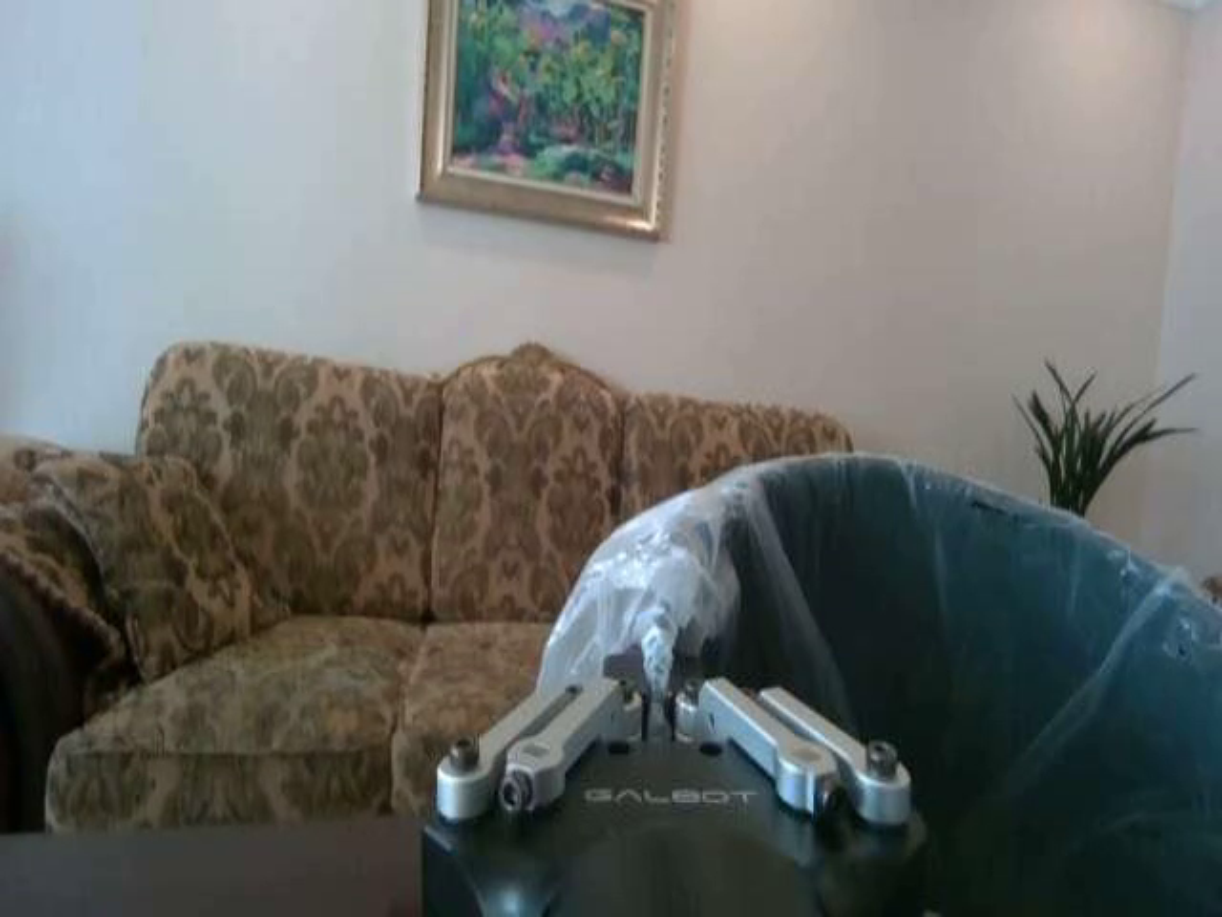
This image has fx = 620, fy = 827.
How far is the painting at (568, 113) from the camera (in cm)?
204.1
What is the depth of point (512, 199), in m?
2.06
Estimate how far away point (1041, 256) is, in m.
2.49
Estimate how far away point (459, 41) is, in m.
1.99
